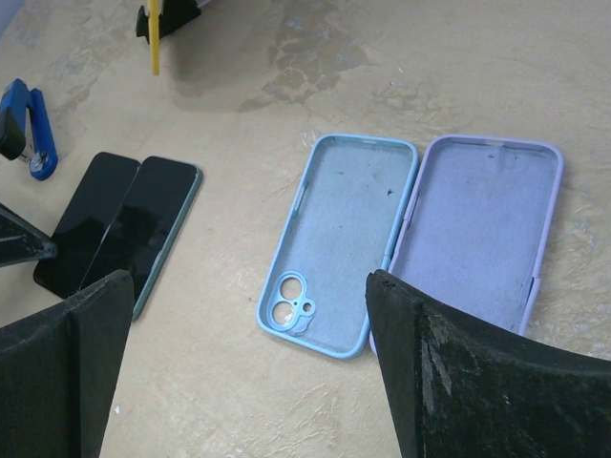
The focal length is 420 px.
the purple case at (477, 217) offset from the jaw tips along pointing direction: 83 millimetres
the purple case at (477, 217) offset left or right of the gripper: right by 137 millimetres
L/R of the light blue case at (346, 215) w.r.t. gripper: right
